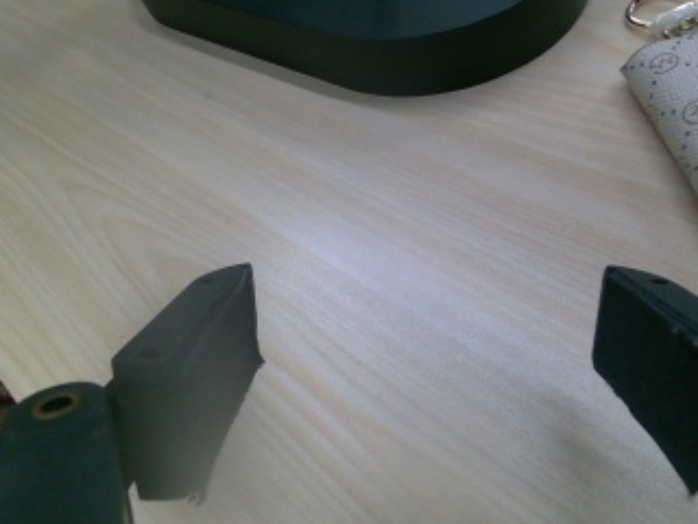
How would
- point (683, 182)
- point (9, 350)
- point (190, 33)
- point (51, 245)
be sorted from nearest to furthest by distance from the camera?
1. point (683, 182)
2. point (9, 350)
3. point (51, 245)
4. point (190, 33)

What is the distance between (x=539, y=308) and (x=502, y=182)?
2.03 inches

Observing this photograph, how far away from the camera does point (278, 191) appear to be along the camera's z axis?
0.200m

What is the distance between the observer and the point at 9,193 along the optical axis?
0.252 m

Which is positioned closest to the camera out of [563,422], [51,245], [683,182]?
[563,422]

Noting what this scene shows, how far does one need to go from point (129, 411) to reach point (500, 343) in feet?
0.354

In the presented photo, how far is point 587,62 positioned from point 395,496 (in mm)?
181

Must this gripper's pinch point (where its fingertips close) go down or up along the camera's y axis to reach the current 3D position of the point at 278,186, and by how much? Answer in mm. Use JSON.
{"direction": "up", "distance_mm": 38}

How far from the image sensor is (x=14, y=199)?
248 mm

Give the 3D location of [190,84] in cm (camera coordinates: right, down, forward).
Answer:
(-8.3, -9.4, 25.7)

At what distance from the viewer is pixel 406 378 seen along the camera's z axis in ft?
0.479

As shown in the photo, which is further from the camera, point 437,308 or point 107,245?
point 107,245

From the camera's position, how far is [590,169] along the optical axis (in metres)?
0.164

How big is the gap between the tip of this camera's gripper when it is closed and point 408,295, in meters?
0.049

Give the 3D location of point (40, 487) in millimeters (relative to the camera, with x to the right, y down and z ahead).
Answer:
(-32, 24, 52)

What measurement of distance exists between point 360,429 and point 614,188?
0.117m

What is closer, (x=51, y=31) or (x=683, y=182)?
(x=683, y=182)

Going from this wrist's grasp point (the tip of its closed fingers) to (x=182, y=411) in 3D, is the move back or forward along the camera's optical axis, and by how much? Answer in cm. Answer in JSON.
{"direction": "back", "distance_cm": 4.4}

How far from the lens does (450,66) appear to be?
0.191 metres

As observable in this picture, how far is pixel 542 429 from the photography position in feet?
0.419

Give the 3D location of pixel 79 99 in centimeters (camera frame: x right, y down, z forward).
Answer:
(-15.2, -9.3, 28.0)

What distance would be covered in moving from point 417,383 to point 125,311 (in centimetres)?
11.8

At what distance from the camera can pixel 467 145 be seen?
0.604 feet

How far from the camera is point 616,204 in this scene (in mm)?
154

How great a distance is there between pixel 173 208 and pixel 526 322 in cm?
15.4

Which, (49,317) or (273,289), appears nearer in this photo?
(273,289)

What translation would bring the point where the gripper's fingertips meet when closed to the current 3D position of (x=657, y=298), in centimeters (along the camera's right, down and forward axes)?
(3.7, 0.0, -3.3)
